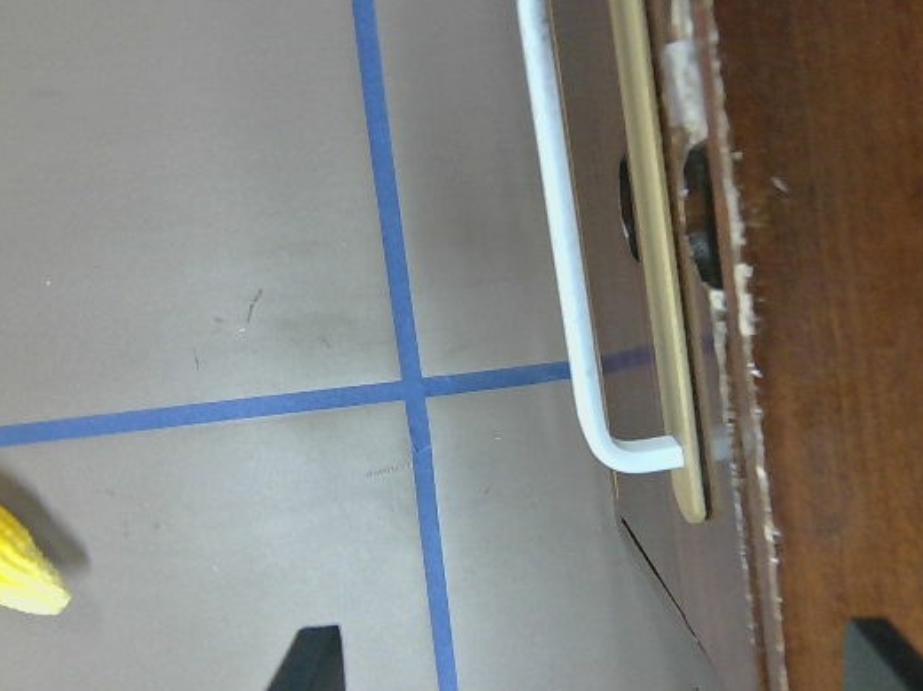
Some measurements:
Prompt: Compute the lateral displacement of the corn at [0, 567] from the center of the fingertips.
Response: 0.247 metres to the left.

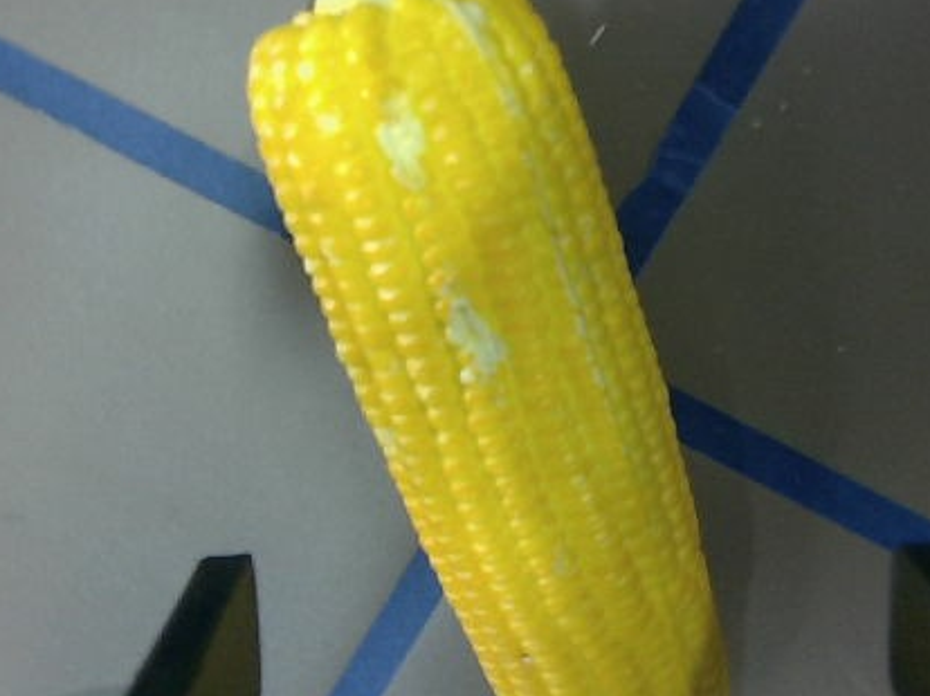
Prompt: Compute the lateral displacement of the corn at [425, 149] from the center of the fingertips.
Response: 0.021 metres to the left.

